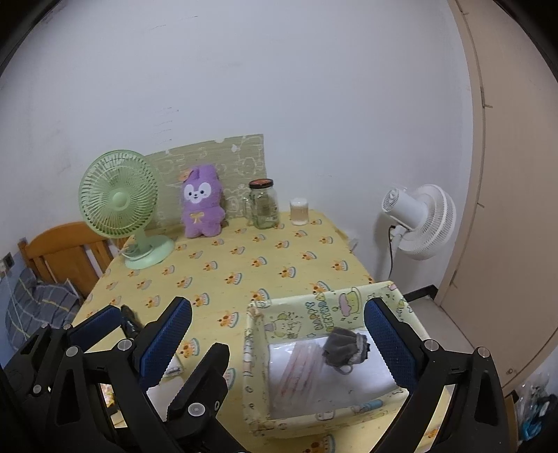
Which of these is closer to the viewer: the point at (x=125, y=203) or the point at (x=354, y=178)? the point at (x=125, y=203)
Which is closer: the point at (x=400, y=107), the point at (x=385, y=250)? the point at (x=400, y=107)
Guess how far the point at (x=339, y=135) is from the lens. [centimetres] ~65.8 centimeters
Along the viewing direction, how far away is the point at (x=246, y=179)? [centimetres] ~69.3 centimeters
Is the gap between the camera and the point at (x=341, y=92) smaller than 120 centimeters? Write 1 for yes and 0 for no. 1
